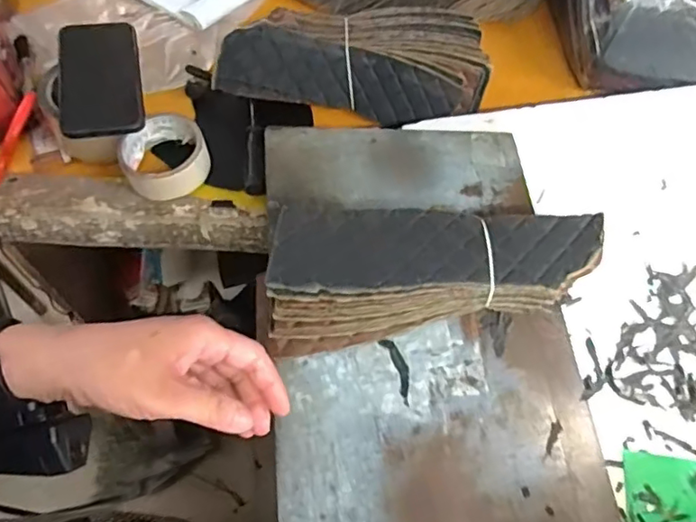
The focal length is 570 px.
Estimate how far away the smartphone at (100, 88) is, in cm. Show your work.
Edge pixels: (100, 23), (100, 137)
Actual size across the line of sight ≈ 11.7 cm
Size in pixels = 137 - 23 = 114 px
Distance from the camera = focal length * actual size / size in pixels = 570 * 11.7 / 114 = 58.5 cm
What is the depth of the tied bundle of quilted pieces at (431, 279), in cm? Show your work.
Edge pixels: (266, 268), (594, 268)
Actual size across the line of sight ≈ 27.5 cm
Size in pixels = 594 - 266 = 328 px
Distance from the camera = focal length * actual size / size in pixels = 570 * 27.5 / 328 = 47.8 cm
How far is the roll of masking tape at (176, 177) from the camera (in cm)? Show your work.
Edge pixels: (118, 158), (210, 158)
Actual size across the line of sight ≈ 9.7 cm
Size in pixels = 210 - 118 = 92 px
Distance from the camera = focal length * actual size / size in pixels = 570 * 9.7 / 92 = 60.1 cm
